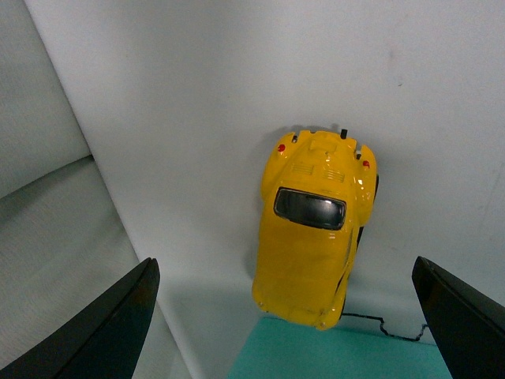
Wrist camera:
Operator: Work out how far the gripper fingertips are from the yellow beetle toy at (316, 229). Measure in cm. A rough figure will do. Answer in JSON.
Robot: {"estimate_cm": 2}
